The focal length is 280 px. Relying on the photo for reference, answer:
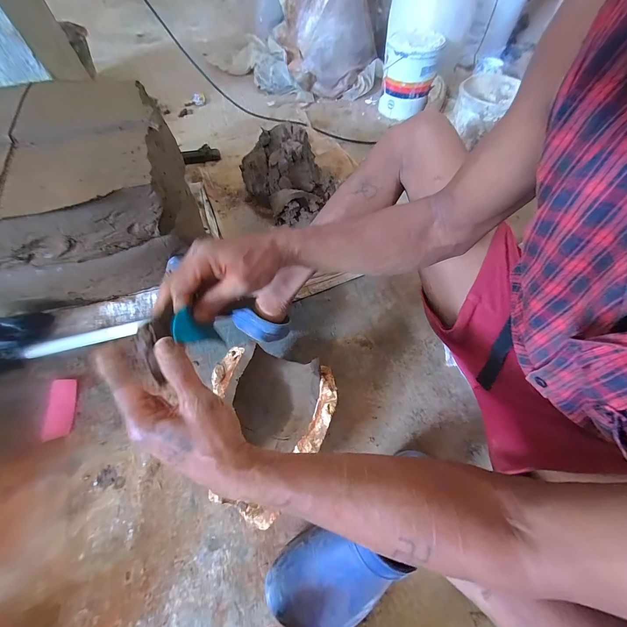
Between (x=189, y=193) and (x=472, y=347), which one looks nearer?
(x=472, y=347)

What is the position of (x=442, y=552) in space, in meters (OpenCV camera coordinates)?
(0.096, 0.179, 0.206)

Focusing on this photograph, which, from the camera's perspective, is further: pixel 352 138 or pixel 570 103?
pixel 352 138

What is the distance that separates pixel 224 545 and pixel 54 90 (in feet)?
2.956

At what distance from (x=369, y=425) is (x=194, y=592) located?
0.339 meters

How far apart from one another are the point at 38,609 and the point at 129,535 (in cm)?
12.1

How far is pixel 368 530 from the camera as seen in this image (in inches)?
8.68

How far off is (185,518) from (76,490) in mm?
184

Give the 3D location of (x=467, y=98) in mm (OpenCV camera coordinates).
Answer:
(387, -541, 694)

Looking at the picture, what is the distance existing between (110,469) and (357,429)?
1.355ft

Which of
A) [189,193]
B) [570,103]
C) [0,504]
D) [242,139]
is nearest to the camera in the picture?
[570,103]

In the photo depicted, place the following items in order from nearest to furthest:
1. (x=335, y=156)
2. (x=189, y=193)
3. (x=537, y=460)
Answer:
(x=537, y=460) < (x=189, y=193) < (x=335, y=156)

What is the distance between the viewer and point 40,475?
0.448 metres

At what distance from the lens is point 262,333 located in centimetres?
50.5

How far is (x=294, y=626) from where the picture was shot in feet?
1.061

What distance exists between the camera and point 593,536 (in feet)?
0.551

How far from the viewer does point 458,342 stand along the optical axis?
1.460 feet

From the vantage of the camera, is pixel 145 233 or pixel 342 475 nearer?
pixel 342 475

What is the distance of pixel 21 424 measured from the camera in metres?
0.487

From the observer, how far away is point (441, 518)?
0.692ft

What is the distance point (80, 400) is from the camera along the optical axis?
1.671 feet

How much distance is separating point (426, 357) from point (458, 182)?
13.55 inches

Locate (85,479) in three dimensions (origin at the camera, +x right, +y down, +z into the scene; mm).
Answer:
(-366, 267, 444)
